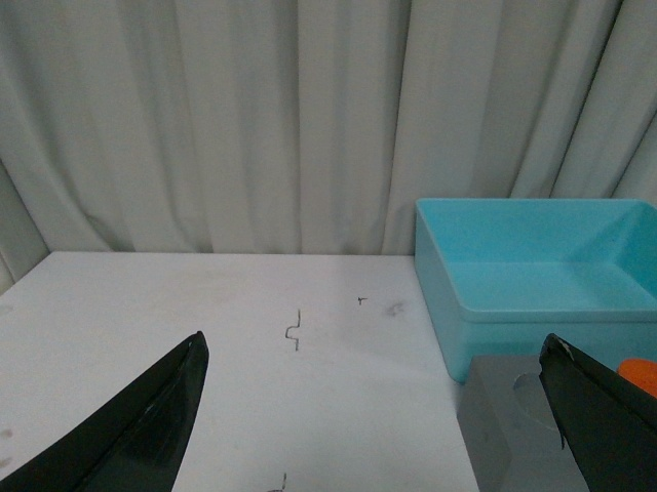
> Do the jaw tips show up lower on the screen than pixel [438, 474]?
No.
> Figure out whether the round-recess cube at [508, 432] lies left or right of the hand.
right
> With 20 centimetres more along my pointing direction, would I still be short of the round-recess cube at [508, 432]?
No.
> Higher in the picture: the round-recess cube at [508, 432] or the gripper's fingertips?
The gripper's fingertips.
